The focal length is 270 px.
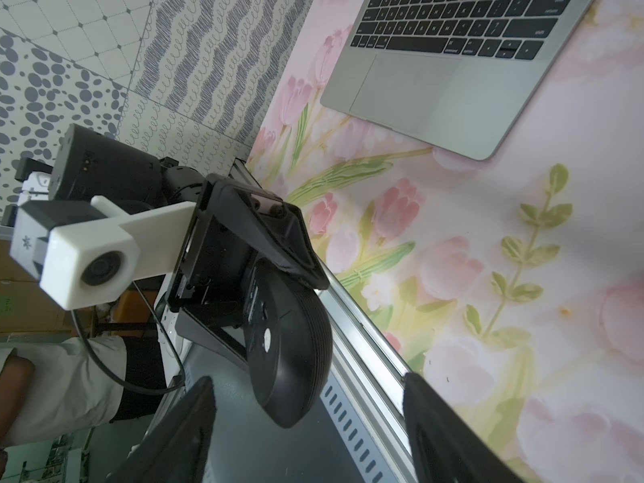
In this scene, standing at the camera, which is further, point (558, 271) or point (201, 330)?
point (558, 271)

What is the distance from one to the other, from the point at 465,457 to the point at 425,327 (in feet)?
0.835

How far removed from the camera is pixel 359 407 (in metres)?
0.342

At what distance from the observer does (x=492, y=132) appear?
0.279 metres

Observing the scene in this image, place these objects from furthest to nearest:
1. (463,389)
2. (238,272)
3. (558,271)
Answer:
(463,389) > (558,271) > (238,272)

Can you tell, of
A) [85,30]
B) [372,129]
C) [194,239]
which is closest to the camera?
[194,239]

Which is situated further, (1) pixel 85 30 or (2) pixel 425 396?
(1) pixel 85 30

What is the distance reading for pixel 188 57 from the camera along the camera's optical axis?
1.749 feet

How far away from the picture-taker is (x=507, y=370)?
25.0cm

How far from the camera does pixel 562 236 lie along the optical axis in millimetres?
237

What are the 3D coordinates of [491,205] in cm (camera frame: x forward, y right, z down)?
(27.6, 16.6, -3.4)

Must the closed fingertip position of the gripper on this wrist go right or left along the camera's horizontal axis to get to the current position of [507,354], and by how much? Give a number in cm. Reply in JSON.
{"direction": "right", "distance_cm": 16.8}

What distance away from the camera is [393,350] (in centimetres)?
32.4

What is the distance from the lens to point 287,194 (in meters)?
0.517

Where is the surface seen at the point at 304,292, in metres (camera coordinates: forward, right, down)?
(0.139, -0.009, 0.024)

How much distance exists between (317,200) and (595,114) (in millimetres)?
322

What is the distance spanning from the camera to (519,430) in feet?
0.785

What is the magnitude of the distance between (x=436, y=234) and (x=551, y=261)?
0.098 meters

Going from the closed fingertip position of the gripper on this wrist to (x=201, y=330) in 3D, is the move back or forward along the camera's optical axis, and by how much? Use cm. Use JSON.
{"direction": "forward", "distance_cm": 7.9}

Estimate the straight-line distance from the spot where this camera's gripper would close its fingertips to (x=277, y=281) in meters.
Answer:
0.059

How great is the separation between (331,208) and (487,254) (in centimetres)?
22.2

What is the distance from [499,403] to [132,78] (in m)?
0.726

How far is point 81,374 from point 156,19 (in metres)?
1.281

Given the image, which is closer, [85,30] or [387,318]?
[387,318]

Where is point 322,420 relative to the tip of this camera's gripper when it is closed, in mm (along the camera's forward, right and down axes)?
(281, 5, 180)

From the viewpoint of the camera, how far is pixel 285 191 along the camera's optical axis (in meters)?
0.521

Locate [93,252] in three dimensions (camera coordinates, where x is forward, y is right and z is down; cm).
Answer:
(11.4, -10.1, 0.4)
